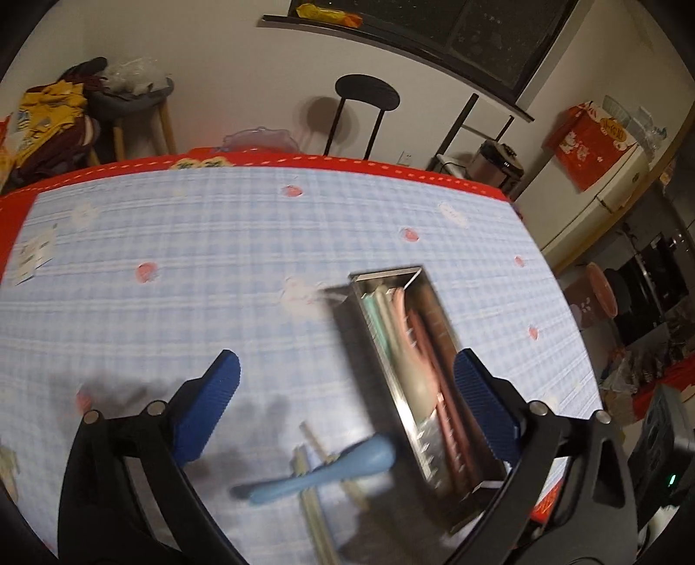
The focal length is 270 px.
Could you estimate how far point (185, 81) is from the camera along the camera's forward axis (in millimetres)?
671

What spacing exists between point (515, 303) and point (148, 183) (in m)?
0.614

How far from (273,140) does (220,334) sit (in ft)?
3.379

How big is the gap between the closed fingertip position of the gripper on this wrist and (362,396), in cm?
14.0

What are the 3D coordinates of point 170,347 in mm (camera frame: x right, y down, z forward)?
(-169, 65, 208)

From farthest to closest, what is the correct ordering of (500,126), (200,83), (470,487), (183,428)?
(500,126), (200,83), (470,487), (183,428)

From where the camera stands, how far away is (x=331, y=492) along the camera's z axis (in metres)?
0.184

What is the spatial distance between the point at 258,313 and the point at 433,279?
0.234m

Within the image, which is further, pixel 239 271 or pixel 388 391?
pixel 239 271

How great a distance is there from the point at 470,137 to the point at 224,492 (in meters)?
1.721

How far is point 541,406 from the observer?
0.063 m

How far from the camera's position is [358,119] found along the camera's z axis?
3.509 ft

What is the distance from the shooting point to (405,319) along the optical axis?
0.304m

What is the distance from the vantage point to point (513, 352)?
0.333 metres

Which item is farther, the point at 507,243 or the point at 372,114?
the point at 372,114

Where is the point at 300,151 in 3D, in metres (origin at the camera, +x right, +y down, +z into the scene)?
(-0.227, -0.610, 1.172)

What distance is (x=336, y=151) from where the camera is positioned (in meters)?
1.203

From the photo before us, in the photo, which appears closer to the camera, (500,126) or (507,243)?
(507,243)

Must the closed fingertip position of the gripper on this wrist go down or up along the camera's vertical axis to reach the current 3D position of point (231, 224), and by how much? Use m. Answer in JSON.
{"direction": "up", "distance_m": 0.101}

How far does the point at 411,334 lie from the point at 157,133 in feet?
3.890

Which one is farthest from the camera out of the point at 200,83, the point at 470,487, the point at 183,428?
the point at 200,83

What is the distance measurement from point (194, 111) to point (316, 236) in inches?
38.48

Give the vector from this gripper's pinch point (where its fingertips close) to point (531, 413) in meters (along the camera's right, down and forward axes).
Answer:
(0.058, 0.008, -0.069)

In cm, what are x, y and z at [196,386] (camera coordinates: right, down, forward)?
(-5.4, 3.8, 7.9)

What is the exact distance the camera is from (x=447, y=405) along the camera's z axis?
257mm

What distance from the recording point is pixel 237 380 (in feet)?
0.349

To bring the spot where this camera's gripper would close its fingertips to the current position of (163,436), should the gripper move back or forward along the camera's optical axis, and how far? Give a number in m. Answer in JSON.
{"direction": "back", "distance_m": 0.077}
